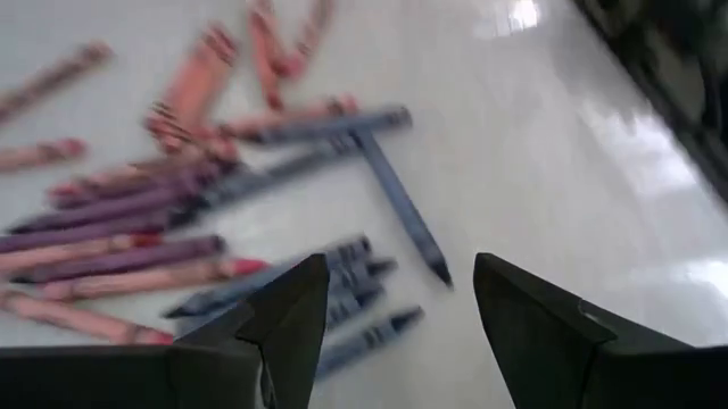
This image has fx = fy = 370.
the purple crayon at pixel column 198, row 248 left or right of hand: left
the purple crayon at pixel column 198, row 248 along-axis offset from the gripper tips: 2 inches
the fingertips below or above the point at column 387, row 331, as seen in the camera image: above
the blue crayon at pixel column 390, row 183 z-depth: 7 inches
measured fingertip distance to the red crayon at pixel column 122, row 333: 4 inches
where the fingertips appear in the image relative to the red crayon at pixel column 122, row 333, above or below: above
